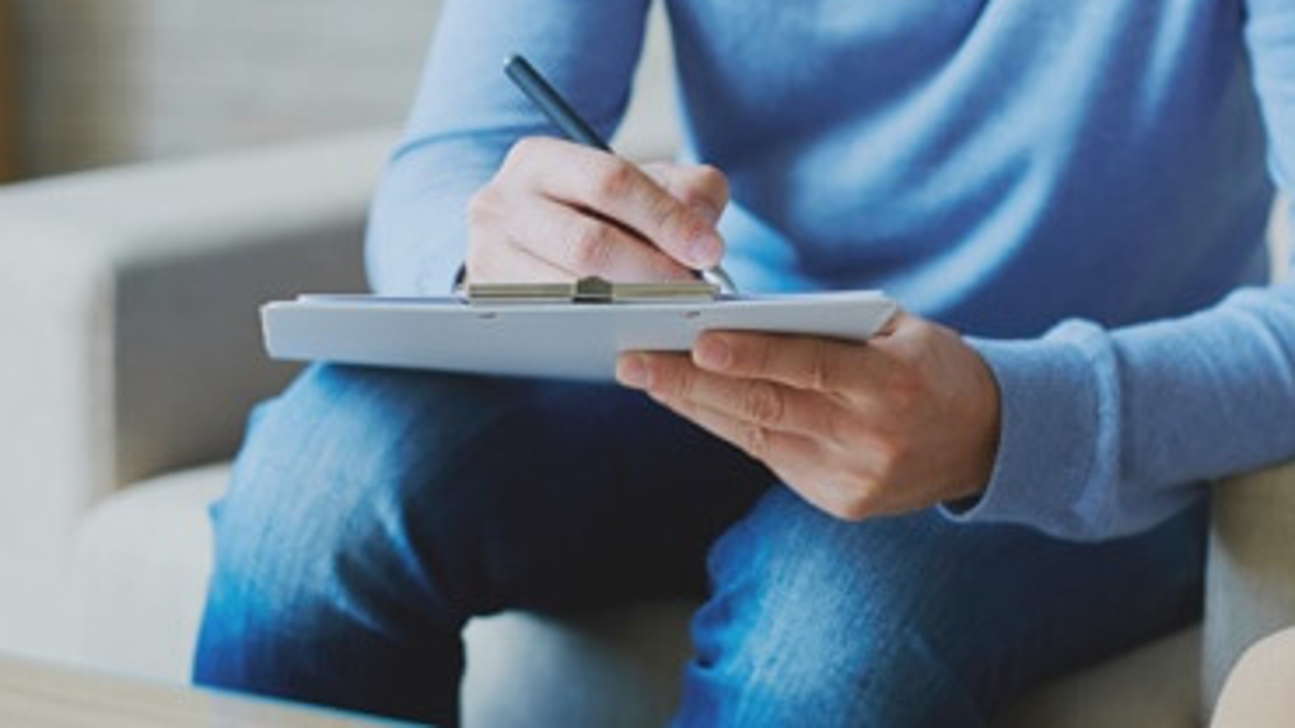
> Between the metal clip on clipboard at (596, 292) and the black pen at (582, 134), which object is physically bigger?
the black pen
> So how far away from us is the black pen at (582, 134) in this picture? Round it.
2.3 m
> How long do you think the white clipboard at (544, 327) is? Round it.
0.3 m
